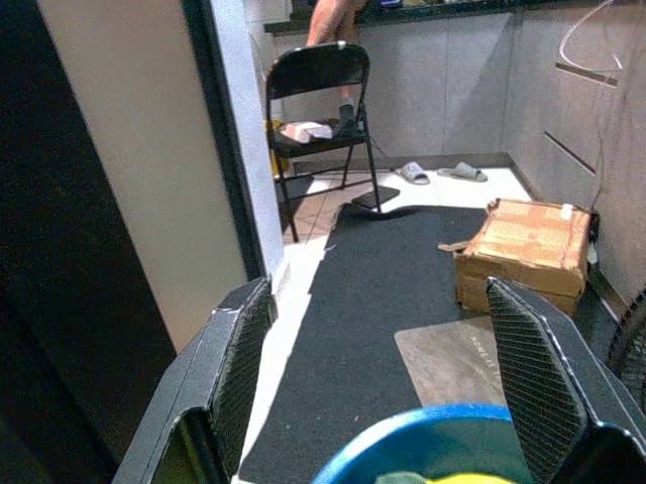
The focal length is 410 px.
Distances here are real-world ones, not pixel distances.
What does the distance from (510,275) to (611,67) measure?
0.619 m

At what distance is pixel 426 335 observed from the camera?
109.9 centimetres

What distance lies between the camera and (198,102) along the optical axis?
0.907m

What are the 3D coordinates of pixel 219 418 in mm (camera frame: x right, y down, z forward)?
(-19, 31, 71)

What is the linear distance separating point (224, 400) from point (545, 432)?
59mm

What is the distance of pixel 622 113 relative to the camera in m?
1.041

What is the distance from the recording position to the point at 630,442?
0.206 ft

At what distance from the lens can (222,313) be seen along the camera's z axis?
8.6cm

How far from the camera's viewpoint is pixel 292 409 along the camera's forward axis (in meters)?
0.933

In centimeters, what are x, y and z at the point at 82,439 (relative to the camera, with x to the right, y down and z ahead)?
(-14.7, 11.8, 24.6)

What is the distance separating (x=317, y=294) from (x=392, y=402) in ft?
1.511

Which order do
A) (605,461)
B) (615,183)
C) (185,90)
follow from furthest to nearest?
(615,183) → (185,90) → (605,461)

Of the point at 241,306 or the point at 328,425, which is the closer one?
the point at 241,306

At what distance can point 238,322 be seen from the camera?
0.084m

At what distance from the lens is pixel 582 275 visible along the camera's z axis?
98.1 centimetres

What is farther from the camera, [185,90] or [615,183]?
[615,183]

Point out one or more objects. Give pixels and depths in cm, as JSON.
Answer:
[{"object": "cardboard box", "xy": [525, 245], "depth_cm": 108.5}]
